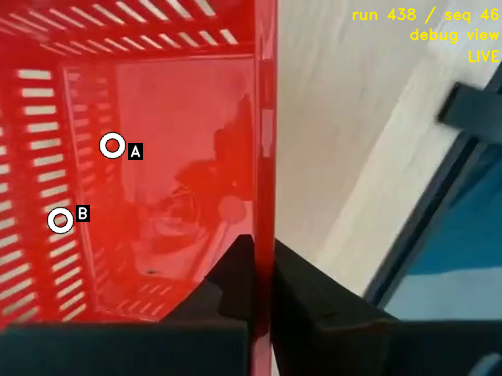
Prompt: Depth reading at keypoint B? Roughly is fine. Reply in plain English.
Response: It's about 16 centimetres away.

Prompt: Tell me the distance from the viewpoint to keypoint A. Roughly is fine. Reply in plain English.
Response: 17 centimetres from the camera.

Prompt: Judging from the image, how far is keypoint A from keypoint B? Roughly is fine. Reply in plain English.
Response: approx 5 centimetres

